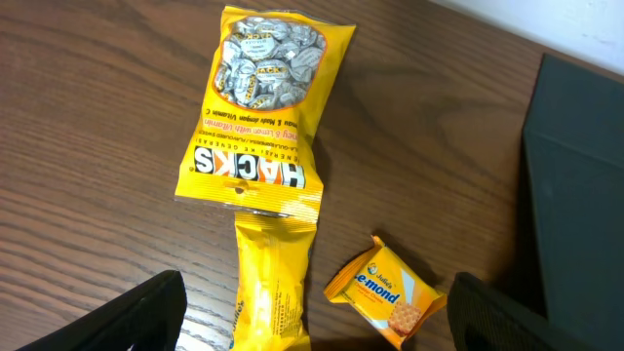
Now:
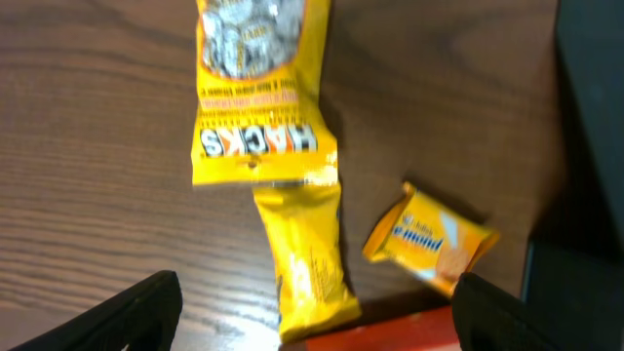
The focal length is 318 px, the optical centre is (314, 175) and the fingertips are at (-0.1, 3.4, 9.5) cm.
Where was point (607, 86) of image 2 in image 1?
[556, 186]
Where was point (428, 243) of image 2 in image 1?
[386, 295]
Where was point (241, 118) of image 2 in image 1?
[239, 144]
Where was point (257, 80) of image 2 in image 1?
[262, 113]
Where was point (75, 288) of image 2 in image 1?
[19, 276]
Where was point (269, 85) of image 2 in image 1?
[273, 120]
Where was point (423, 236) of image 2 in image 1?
[383, 288]
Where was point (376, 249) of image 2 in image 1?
[338, 292]
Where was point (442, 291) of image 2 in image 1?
[391, 341]
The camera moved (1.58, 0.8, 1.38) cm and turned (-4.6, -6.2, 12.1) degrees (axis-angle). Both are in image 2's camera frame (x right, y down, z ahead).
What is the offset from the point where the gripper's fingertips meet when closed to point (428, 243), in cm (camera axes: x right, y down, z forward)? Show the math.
In image 1: (386, 295)
Lens distortion: small
Without the rotation = (386, 295) rotated by (4.6, 6.2, -12.1) degrees = (442, 249)
Disparity in x = 442 - 428 = 14 px
Pixels from centre = 442 - 314 = 128 px
Depth = (focal length × move right - pixels from centre × move ahead) / disparity = (318 × 1.58 - 128 × 1.38) / 14 = (502.44 - 176.64) / 14 = 325.8 / 14 = 23.3 cm
Right of the camera = (x - centre x) × depth / focal length = (428 - 314) × 23.3 / 318 = 8.4 cm
Down from the camera = (y - centre y) × depth / focal length = (243 - 175) × 23.3 / 318 = 5.0 cm
From the fingertips = (right, down, depth) - fingertips = (8.4, 5.0, 23.3) - (-0.1, 3.4, 9.5) = (8.5, 1.6, 13.8) cm
If I closed now, would that point be between the fingertips? no
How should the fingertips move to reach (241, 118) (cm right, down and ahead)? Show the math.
In image 1: (239, 144)
Lens distortion: small
Without the rotation = (239, 144) rotated by (4.6, 6.2, -12.1) degrees = (266, 132)
Disparity in x = 266 - 241 = 25 px
Pixels from centre = 266 - 314 = -48 px
Depth = (focal length × move right - pixels from centre × move ahead) / disparity = (318 × 1.58 - (-48) × 1.38) / 25 = (502.44 - (-66.24)) / 25 = 568.68 / 25 = 22.7 cm
Right of the camera = (x - centre x) × depth / focal length = (241 - 314) × 22.7 / 318 = -5.2 cm
Down from the camera = (y - centre y) × depth / focal length = (118 - 175) × 22.7 / 318 = -4.1 cm
From the fingertips = (right, down, depth) - fingertips = (-5.2, -4.1, 22.7) - (-0.1, 3.4, 9.5) = (-5.1, -7.5, 13.2) cm
If I closed now, would that point be between the fingertips? no
